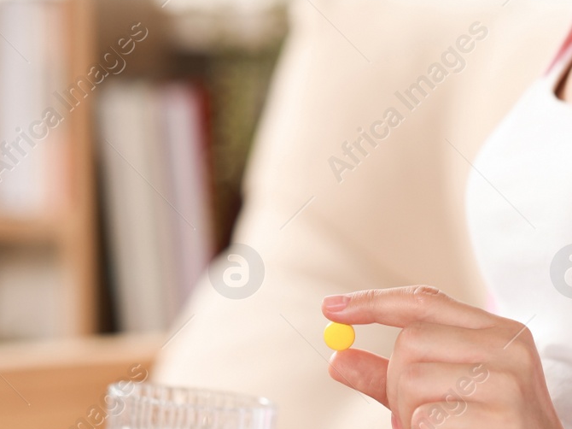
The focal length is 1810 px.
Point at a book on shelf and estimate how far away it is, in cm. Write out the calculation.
Position in the image: (154, 198)
Edge pixels: (152, 83), (157, 329)
Size in pixels = sqrt((157 - 152)^2 + (329 - 83)^2) = 246 px
Physical size: about 23.5 cm
Depth = focal length * physical size / size in pixels = 1810 * 23.5 / 246 = 172.9 cm
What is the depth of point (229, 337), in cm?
132.8
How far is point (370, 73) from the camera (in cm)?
135.1
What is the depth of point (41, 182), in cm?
177.9
